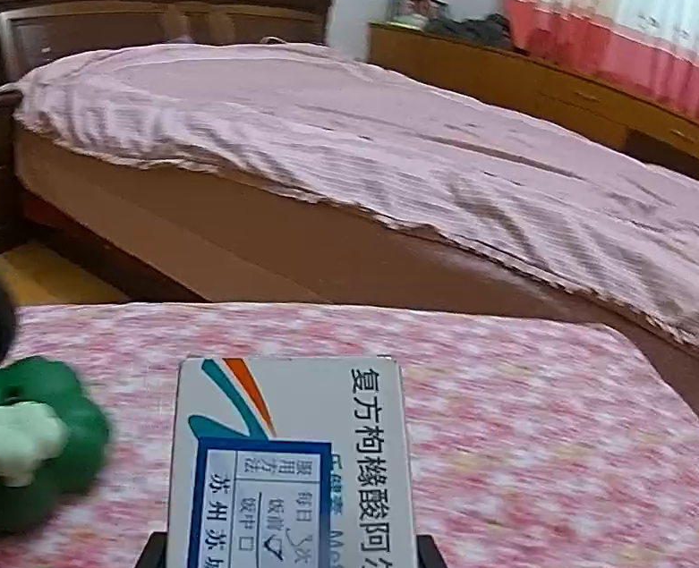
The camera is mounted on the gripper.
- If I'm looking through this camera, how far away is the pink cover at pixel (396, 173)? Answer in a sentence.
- I'd estimate 95.5 centimetres.
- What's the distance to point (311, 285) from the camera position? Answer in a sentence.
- I'd estimate 96.1 centimetres.
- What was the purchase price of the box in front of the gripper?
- The photo cannot show its price
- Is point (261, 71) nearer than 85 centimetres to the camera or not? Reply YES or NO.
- NO
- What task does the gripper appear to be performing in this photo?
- Grasping or holding a box
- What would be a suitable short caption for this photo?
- Gripper with a labelled box in a bedroom
